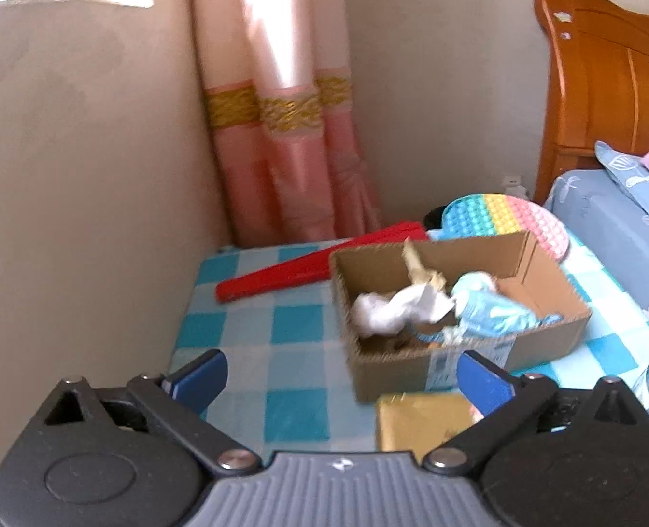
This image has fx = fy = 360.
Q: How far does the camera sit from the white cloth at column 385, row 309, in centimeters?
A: 31.2cm.
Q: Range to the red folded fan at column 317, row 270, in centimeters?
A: 42.5cm.
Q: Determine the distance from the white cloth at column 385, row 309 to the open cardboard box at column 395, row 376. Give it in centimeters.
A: 6.9cm.
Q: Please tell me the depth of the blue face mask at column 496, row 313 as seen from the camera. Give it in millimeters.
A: 283mm.
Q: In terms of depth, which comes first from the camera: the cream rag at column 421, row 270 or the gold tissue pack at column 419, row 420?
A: The gold tissue pack.
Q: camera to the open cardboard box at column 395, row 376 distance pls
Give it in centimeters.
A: 26.1cm.
